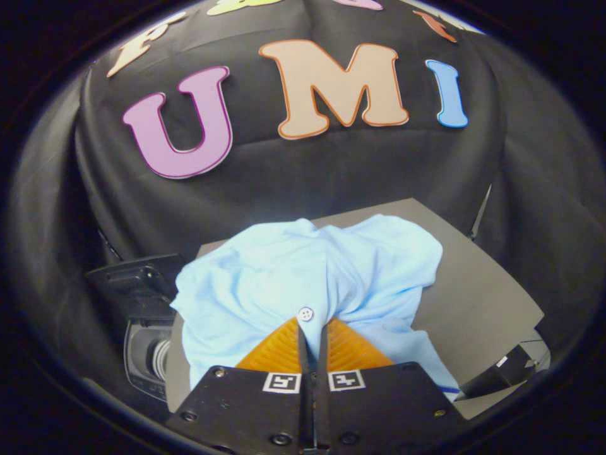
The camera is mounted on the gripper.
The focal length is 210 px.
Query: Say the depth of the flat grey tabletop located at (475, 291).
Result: 14.9 cm
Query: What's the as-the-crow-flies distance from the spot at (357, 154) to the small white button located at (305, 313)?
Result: 43.9 cm
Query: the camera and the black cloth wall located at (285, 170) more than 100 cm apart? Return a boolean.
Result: False
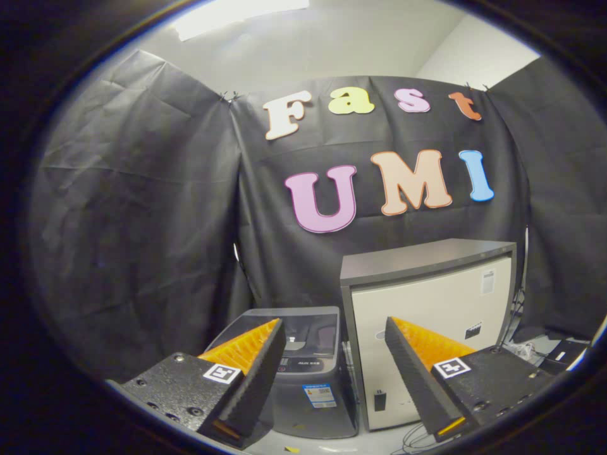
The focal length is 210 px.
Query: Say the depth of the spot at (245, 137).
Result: 81.1 cm
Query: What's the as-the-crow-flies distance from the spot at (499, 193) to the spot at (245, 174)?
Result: 108.4 cm
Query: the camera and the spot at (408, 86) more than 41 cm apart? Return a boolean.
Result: True
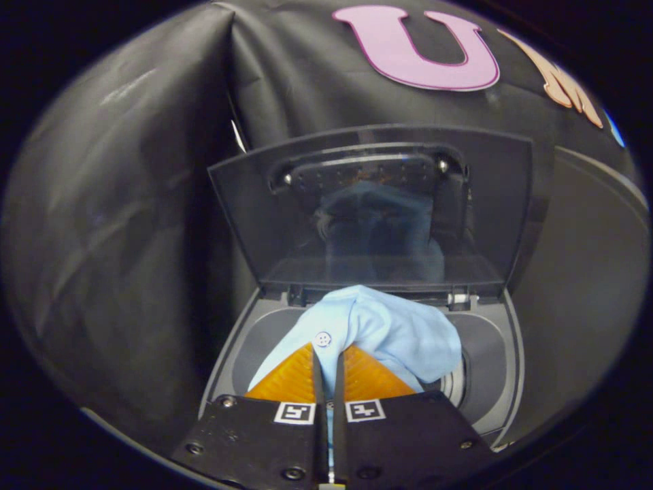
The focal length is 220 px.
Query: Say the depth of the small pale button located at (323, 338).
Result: 12.5 cm
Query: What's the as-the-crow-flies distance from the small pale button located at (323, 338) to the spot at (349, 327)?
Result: 1.8 cm
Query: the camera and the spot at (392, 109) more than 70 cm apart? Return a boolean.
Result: False
